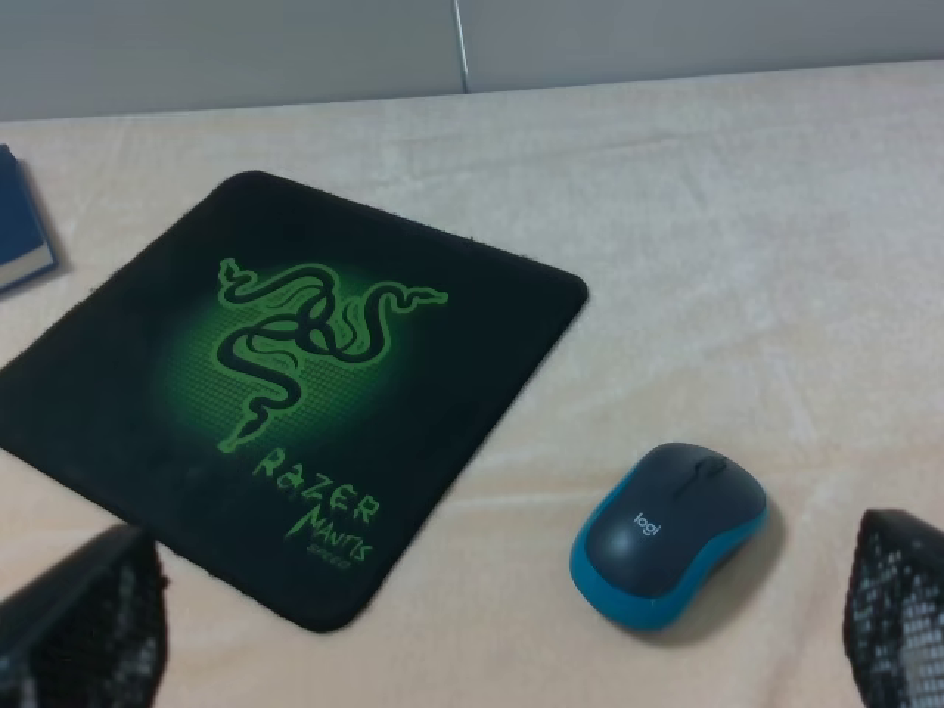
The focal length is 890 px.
- In a horizontally flipped copy of this photo, which side of the mouse would the navy notebook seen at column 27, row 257 be on: right or left?
A. left
B. right
- B
- If the robot kept only the right half of the image, would the mouse still be visible?
A. no
B. yes
- B
- Placing a thin print of this photo face down on a lightbox and looking down through the paper, which side would the navy notebook appear on: left or right?
A. right
B. left
- A
- Reading the photo as a north-up map, which of the navy notebook or the mouse would you reach first when walking in from its southern edge?
A. the mouse
B. the navy notebook
- A
